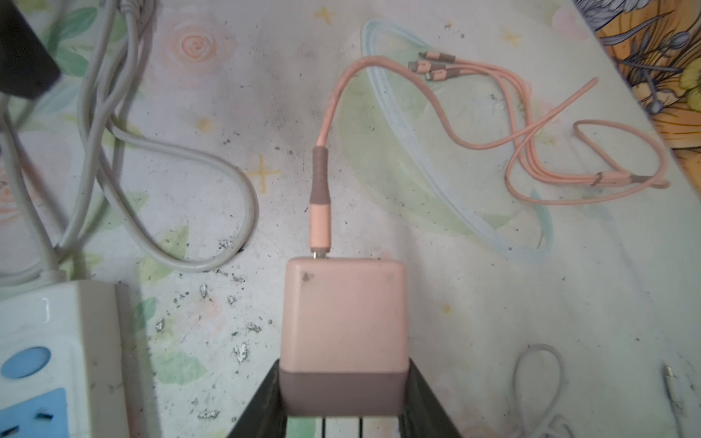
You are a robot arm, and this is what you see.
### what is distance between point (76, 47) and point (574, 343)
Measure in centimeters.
Best guess: 47.7 centimeters.

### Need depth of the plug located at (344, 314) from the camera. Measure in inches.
3.0 inches, roughly.

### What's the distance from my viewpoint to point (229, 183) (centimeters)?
19.5 centimeters.

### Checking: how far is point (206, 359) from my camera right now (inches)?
Approximately 6.3 inches.

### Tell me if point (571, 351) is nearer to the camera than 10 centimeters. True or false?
False.

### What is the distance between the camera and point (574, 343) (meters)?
0.195 meters, roughly.

